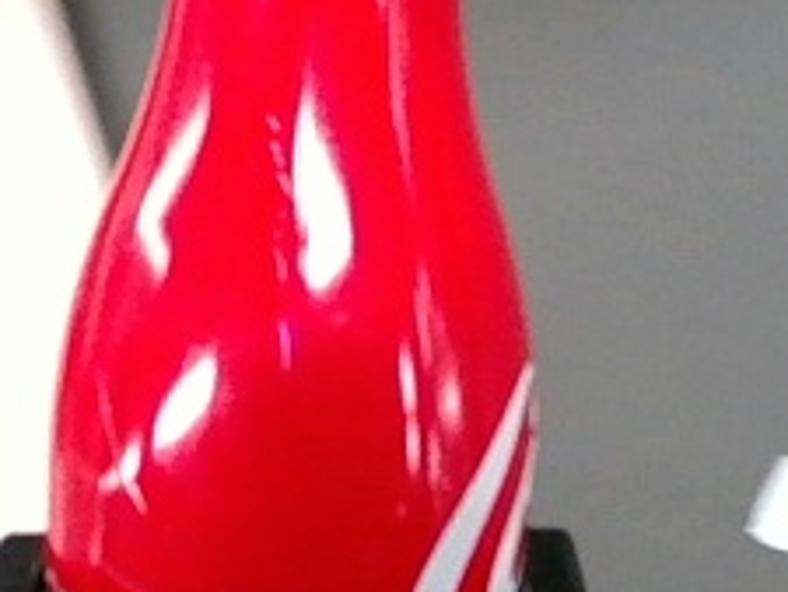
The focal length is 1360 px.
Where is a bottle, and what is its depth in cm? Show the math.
Location: (292, 404)
Opposite edges: (78, 292), (520, 292)
Size in the image = 520 - 78 = 442 px
Actual size: about 4.1 cm
Depth = focal length * actual size / size in the image = 1360 * 4.1 / 442 = 12.6 cm
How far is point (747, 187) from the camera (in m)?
0.408
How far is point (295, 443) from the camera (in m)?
0.116
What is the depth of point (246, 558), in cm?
11.8
